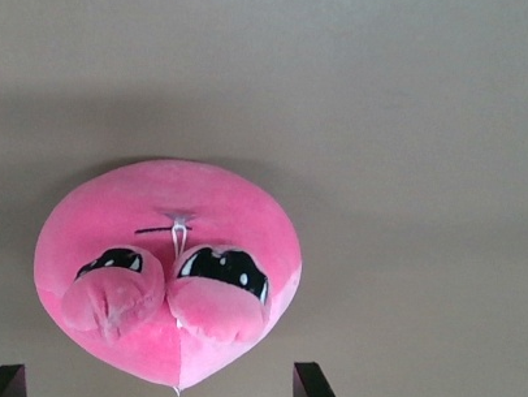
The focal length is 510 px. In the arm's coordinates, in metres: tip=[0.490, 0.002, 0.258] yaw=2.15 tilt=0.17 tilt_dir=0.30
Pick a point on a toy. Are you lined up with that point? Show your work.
Toy: pixel (168, 262)
Where the gripper would land: (183, 226)
Offset right in the image ≈ -0.007 m
Offset up in the image ≈ -0.012 m
Image right, in the arm's axes = (cos(yaw), sin(yaw)) = (cos(2.15), sin(2.15)) = (-0.547, 0.837)
Image up, in the arm's axes = (-sin(yaw), cos(yaw)) = (-0.837, -0.547)
Move = offset right · image right + offset up · image up = -0.007 · (-0.547, 0.837) + (-0.012) · (-0.837, -0.547) = (0.014, 0.001) m
New position = tip + move = (0.490, 0.002) + (0.014, 0.001) = (0.504, 0.003) m
Distance to move = √(0.014² + 0.001²) = 0.014 m
Lined up (within 0.02 m)? 0.014 < 0.02, so yes
